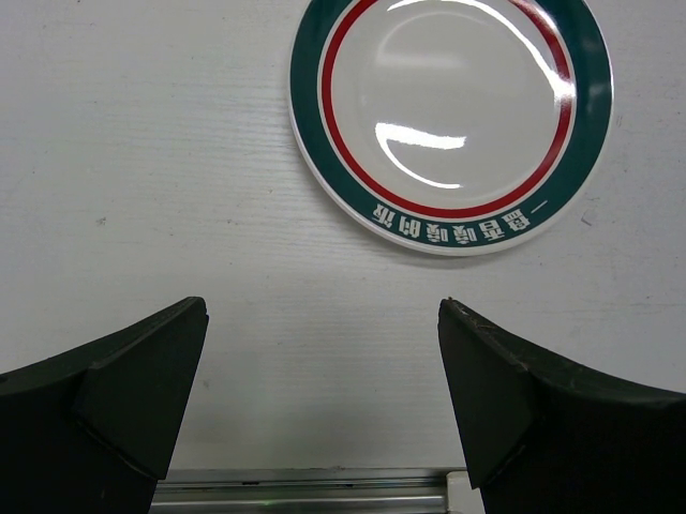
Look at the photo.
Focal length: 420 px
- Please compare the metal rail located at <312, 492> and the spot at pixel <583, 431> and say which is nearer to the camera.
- It looks like the spot at pixel <583, 431> is nearer.
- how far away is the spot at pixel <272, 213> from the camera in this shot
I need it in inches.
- 9.1 in.
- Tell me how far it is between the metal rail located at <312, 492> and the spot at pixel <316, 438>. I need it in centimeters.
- About 3.0 cm, straight-line.
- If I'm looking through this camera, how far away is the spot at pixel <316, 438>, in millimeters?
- Looks like 229 mm.
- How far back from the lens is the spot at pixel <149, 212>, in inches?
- Close to 8.9 in.
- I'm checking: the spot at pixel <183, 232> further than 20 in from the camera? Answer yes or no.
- no
